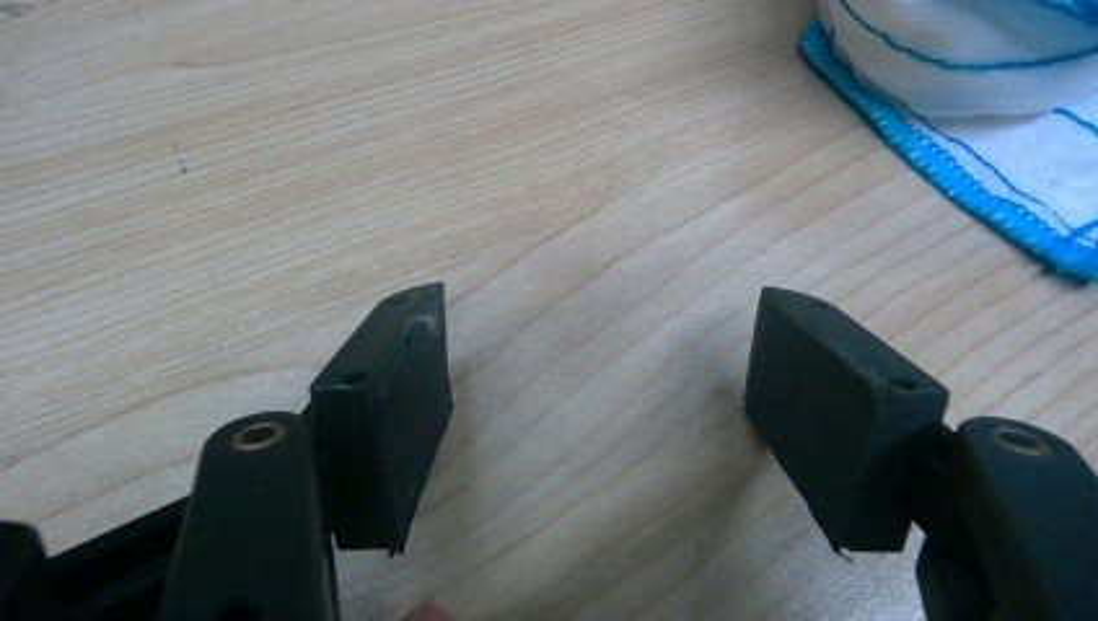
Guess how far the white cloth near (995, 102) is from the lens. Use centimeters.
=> about 13.1 centimetres
